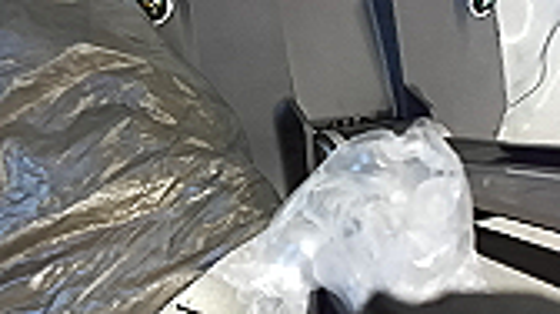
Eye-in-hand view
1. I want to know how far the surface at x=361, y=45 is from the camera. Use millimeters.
About 494 mm.
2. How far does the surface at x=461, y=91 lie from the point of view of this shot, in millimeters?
About 517 mm.
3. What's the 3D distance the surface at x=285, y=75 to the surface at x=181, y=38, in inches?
About 5.6 in.
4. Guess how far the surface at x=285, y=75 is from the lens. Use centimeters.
About 42.1 cm.
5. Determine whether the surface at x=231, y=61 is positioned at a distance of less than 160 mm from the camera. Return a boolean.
False
